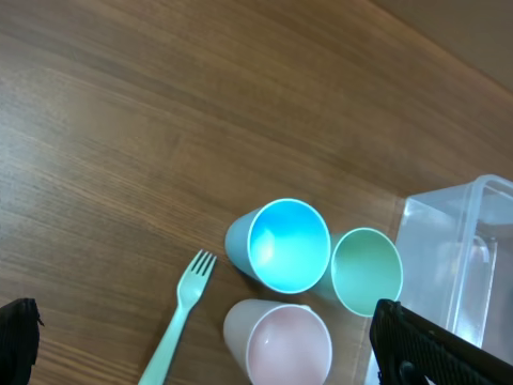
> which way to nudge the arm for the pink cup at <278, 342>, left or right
right
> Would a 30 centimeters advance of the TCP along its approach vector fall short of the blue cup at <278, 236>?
no
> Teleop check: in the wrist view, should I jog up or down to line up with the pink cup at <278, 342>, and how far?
down 17.0 centimeters
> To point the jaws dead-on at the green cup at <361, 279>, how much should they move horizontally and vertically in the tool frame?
right 15.0 centimeters, then down 15.1 centimeters
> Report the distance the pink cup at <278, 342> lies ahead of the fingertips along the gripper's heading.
approx. 13.6 centimeters
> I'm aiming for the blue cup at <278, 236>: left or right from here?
right
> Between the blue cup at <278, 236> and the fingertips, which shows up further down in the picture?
the fingertips
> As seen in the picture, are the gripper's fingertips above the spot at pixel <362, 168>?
no
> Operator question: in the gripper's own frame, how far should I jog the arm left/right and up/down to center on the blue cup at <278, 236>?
right 7.2 centimeters, then down 12.2 centimeters
